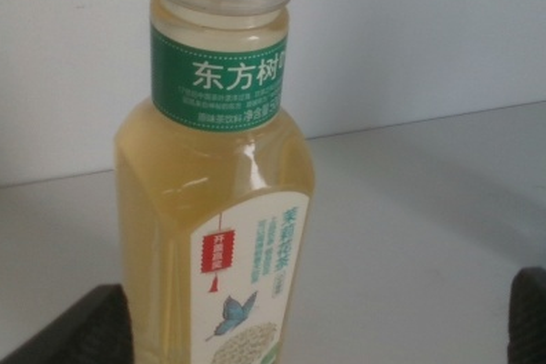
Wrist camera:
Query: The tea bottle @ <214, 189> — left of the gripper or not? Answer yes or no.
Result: yes
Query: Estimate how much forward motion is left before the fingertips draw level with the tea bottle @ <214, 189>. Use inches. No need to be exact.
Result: 3 in
